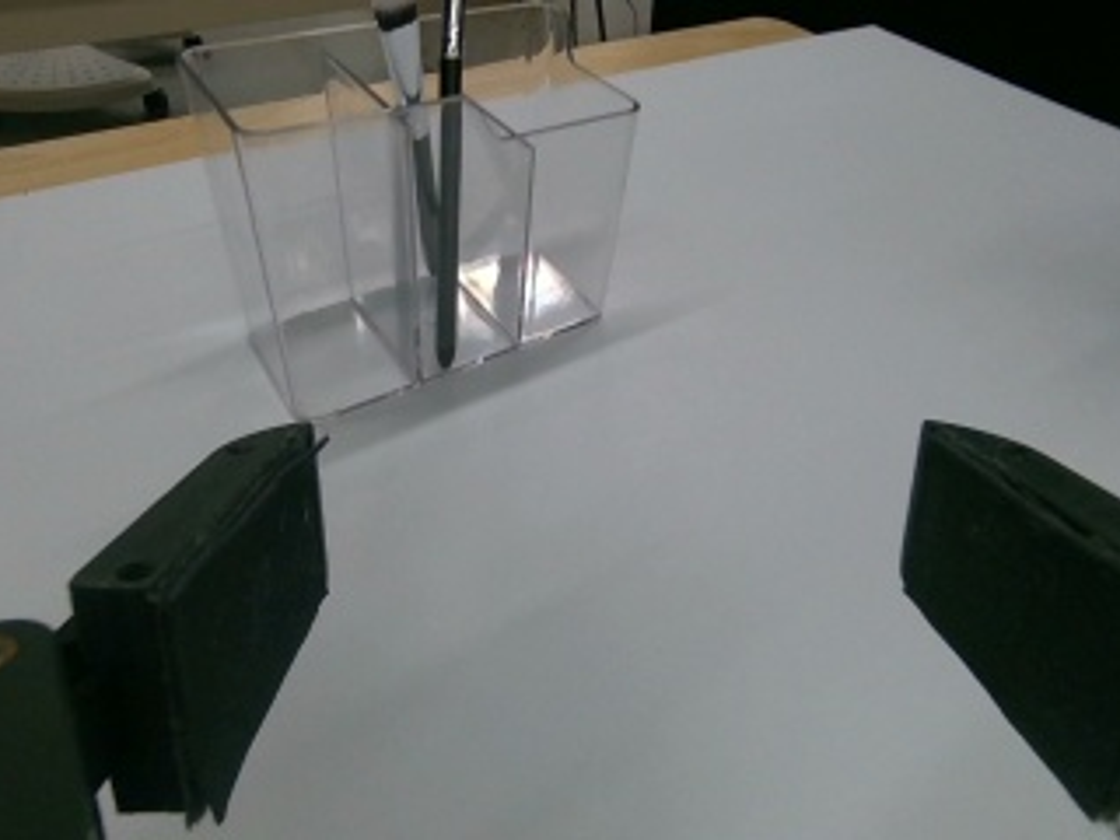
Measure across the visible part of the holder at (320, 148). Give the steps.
Real size ≈ 13.1 cm
Edge pixels: (229, 240), (632, 138)
Size in pixels = √((632 - 229)² + (240 - 138)²) = 416 px
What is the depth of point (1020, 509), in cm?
7.6
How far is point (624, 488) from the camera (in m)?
0.244
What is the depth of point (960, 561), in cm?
8.5
